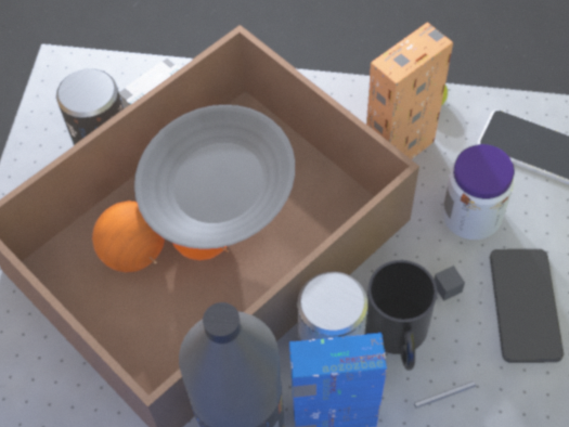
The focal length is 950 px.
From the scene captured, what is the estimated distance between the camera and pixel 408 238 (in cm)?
115.7

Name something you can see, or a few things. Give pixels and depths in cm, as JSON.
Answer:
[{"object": "phone", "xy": [526, 306], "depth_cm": 109.7}, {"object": "plate", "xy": [215, 177], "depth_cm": 110.4}]

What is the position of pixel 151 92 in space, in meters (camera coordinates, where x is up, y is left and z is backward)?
(0.144, 0.159, -1.133)

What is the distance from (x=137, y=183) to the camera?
1096mm

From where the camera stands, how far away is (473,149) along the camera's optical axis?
43.05 inches

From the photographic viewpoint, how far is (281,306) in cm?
102.8

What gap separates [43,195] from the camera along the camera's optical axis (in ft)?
3.61

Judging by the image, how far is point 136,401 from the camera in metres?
0.98

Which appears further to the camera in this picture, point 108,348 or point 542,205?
point 542,205

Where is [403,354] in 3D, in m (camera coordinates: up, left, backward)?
(-0.158, -0.133, -1.052)

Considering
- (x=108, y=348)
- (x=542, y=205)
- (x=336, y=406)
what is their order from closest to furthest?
(x=336, y=406) < (x=108, y=348) < (x=542, y=205)

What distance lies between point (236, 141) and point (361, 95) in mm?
234

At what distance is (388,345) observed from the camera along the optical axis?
1062mm

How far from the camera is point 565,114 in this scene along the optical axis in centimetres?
124.8

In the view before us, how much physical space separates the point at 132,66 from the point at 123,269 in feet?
1.11

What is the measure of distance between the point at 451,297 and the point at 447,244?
0.07m

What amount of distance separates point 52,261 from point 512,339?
0.55 meters
